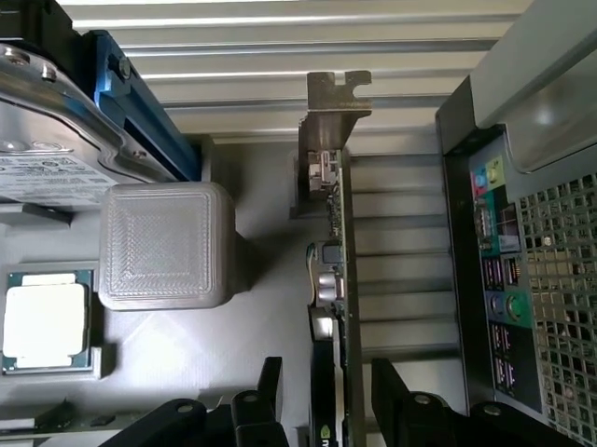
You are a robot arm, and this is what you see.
The actual distance between the hard drive at pixel (57, 141) and the gpu at pixel (339, 280) is close to 10.7 centimeters.
The Euclidean distance from the grey block at pixel (163, 247) to the CPU at pixel (47, 321) measures 16.5 centimeters.
Of the grey block at pixel (163, 247) and the hard drive at pixel (57, 141), the one farther from the camera is the hard drive.
Side to side, the width of the grey block at pixel (163, 247) is about 3.0 centimeters.
Measured from the camera, the closer of the gpu at pixel (339, 280) and the CPU at pixel (47, 321) is the gpu.
